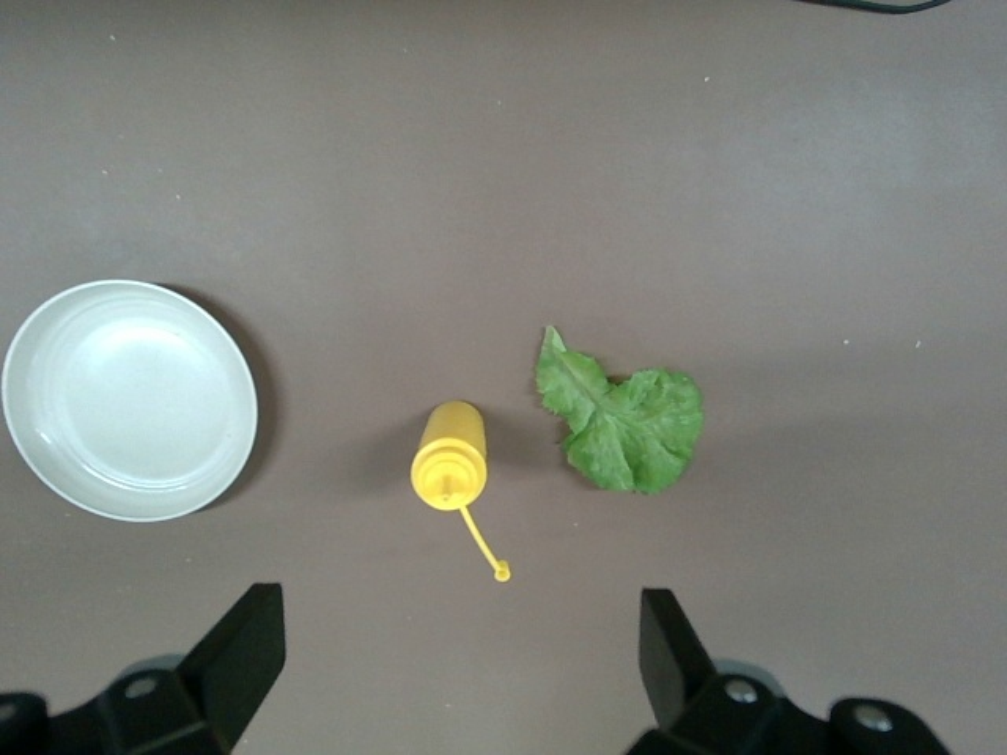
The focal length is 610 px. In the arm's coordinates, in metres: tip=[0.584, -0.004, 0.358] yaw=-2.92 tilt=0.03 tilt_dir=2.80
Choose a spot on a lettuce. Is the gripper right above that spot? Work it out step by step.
Lettuce: pixel (627, 422)
Spot straight below the gripper: (478, 394)
Error right in the picture ≈ 0.126 m
Error up in the picture ≈ -0.024 m
Picture right, in the arm's axes = (cos(yaw), sin(yaw)) = (cos(-2.92), sin(-2.92)) = (-0.976, -0.220)
Picture up, in the arm's axes = (-sin(yaw), cos(yaw)) = (0.220, -0.976)
Move = error right × picture right + error up × picture up = 0.126 × (-0.976, -0.220) + (-0.024) × (0.220, -0.976) = (-0.128, -0.004) m
Target = tip + move = (0.584, -0.004) + (-0.128, -0.004) = (0.456, -0.008) m
Distance to move = √((-0.128)² + (-0.004)²) = 0.128 m
Lined up (within 0.02 m)? 0.128 ≥ 0.02, so no
